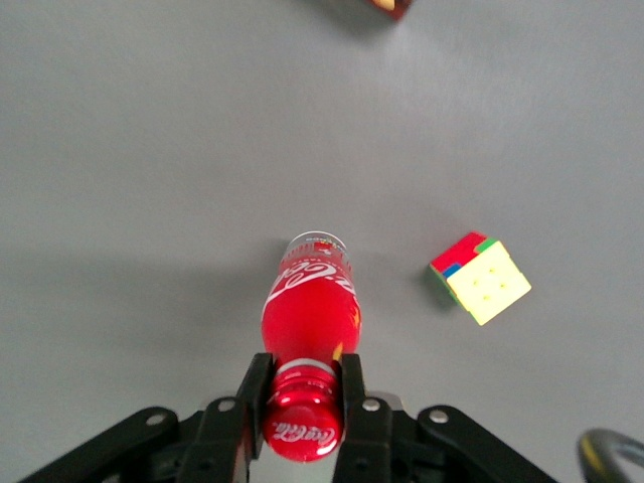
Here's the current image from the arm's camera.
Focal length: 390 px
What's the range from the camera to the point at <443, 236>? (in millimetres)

391 mm

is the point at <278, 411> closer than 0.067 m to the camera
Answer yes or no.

no

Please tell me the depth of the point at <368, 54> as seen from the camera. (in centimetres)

35.1 cm

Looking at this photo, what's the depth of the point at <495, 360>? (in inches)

16.7 in

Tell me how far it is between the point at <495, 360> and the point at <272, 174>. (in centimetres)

31.2 cm

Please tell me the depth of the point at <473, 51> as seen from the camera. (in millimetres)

356 mm

